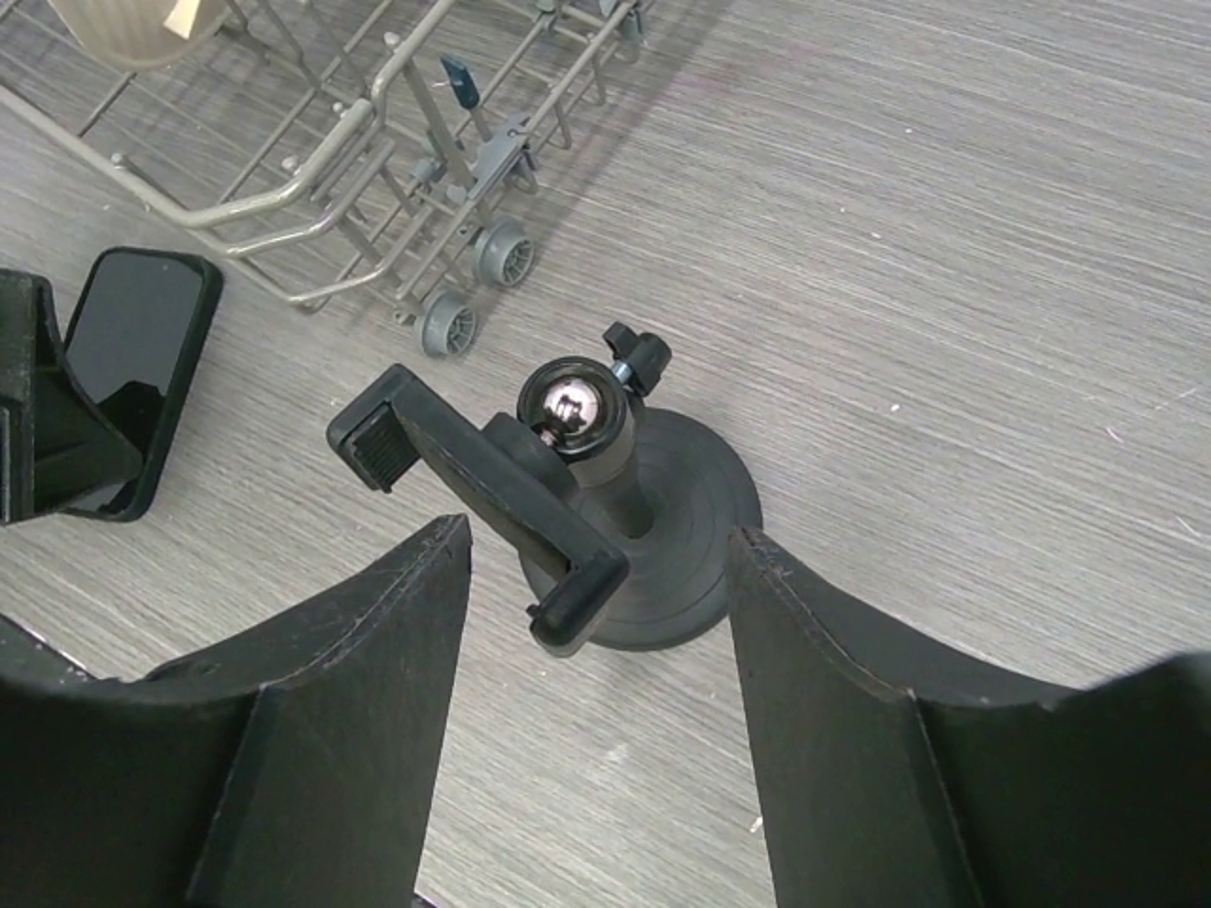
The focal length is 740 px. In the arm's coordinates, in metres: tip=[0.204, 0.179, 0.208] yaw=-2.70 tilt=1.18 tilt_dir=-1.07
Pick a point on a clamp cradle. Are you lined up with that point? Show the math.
Clamp cradle: pixel (564, 496)
Where the gripper would land if it went straight down: (599, 548)
Error right in the image ≈ -0.012 m
Error up in the image ≈ 0.015 m
Image right, in the arm's axes = (cos(yaw), sin(yaw)) = (cos(-2.70), sin(-2.70)) = (-0.904, -0.427)
Image up, in the arm's axes = (-sin(yaw), cos(yaw)) = (0.427, -0.904)
Move = error right · image right + error up · image up = -0.012 · (-0.904, -0.427) + 0.015 · (0.427, -0.904) = (0.017, -0.008) m
Target = tip + move = (0.204, 0.179) + (0.017, -0.008) = (0.221, 0.171) m
Length of the move = √(0.017² + (-0.008)²) = 0.019 m
Lined up (within 0.02 m)? 0.019 < 0.02, so yes
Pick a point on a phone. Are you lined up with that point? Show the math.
Phone: pixel (148, 301)
Where the gripper would land if it went straight down: (599, 548)
Error right in the image ≈ -0.277 m
Error up in the image ≈ 0.169 m
Image right, in the arm's axes = (cos(yaw), sin(yaw)) = (cos(-2.70), sin(-2.70)) = (-0.904, -0.427)
Image up, in the arm's axes = (-sin(yaw), cos(yaw)) = (0.427, -0.904)
Move = error right · image right + error up · image up = -0.277 · (-0.904, -0.427) + 0.169 · (0.427, -0.904) = (0.323, -0.034) m
Target = tip + move = (0.204, 0.179) + (0.323, -0.034) = (0.527, 0.145) m
Length of the move = √(0.323² + (-0.034)²) = 0.325 m
Lined up (within 0.02 m)? 0.325 ≥ 0.02, so no
